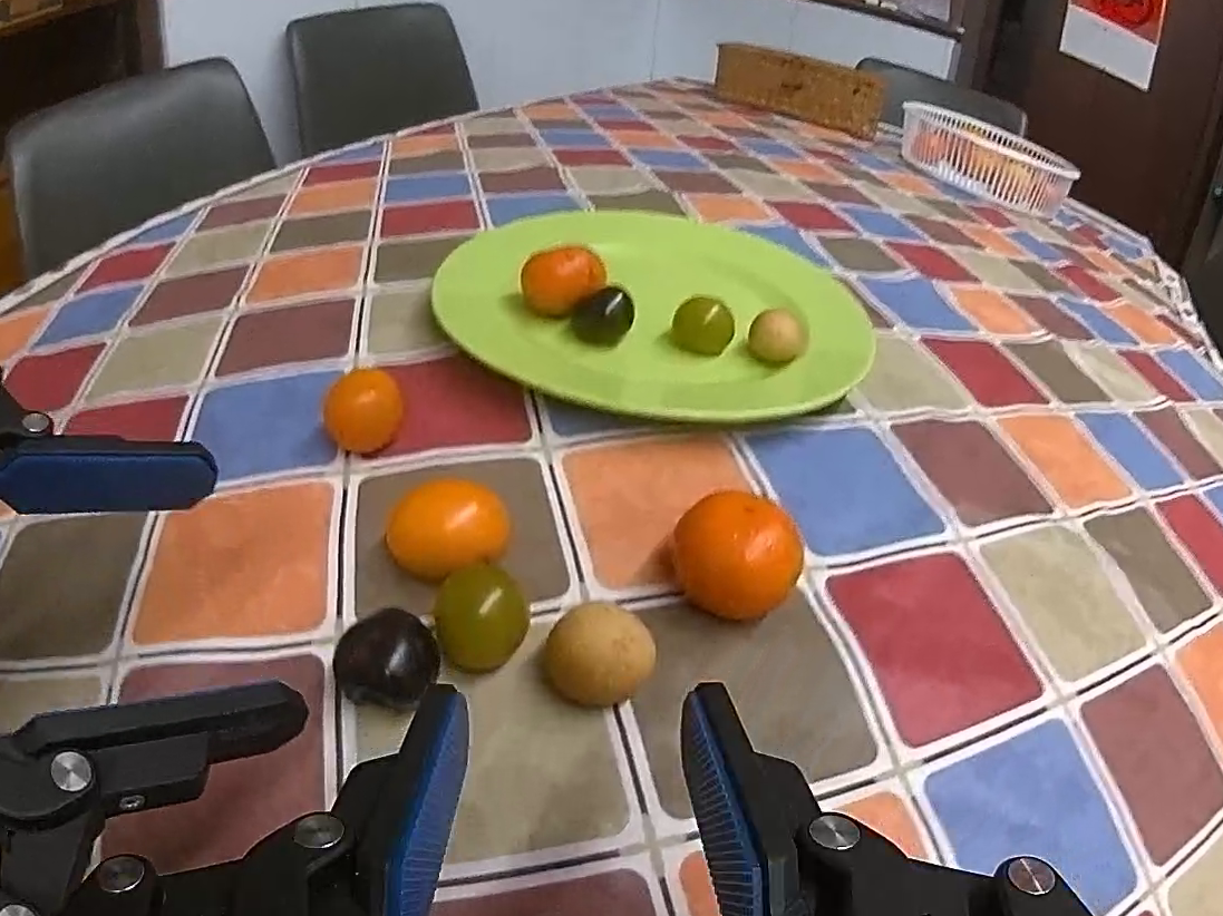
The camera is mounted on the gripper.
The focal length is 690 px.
Prompt: Should the photographer's focus distance for the tan round fruit at (598,656) be set farther or nearer compared with that for the large orange mandarin at (561,274)?
Response: Nearer

Prompt: Consider two claims. First: the tan round fruit at (598,656) is farther from the lens than the large orange mandarin at (561,274). Second: the large orange mandarin at (561,274) is farther from the lens than the tan round fruit at (598,656). Which one is wrong, the second claim or the first claim?
Response: The first claim

Prompt: If the image is read out row by row starting from the top, is the tan round fruit at (598,656) reached before the large orange mandarin at (561,274)?
Response: No

